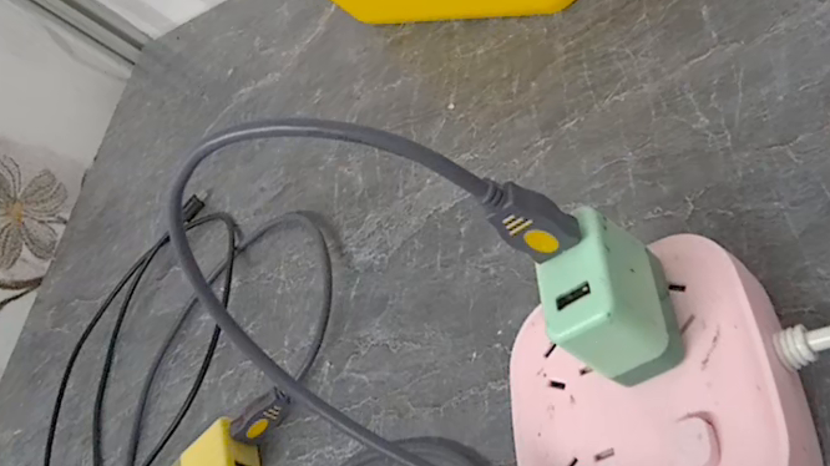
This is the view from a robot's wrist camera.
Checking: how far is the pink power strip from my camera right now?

From the lens, the pink power strip is about 25.4 centimeters away.

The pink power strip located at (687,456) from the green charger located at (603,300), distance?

The distance separating the pink power strip located at (687,456) and the green charger located at (603,300) is roughly 5.2 centimeters.

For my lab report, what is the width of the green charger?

The green charger has a width of 5.3 centimeters.

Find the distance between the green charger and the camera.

From the viewpoint of this photo, the green charger is 25.0 centimeters away.

